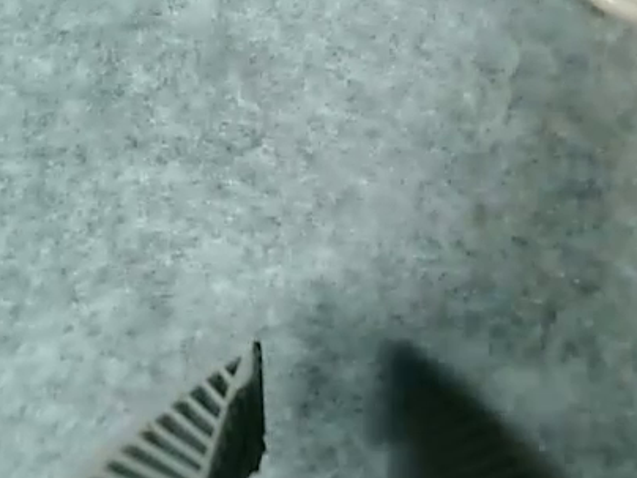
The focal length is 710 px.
(1) Seen from the camera, which is farther off, the spot at pixel (251, 426) or the spot at pixel (376, 231)?
Solution: The spot at pixel (376, 231)
(2) How far is the spot at pixel (604, 26) from me, looking through this camera?
Solution: About 5.6 inches
(3) Can you tell how far the spot at pixel (161, 54) is from the camera?
Solution: About 5.8 inches
(4) How far is the spot at pixel (287, 311) to the spot at pixel (376, 231)?
Solution: About 0.9 inches
(5) How far does the camera sit from the spot at pixel (483, 215)?
Solution: About 5.4 inches
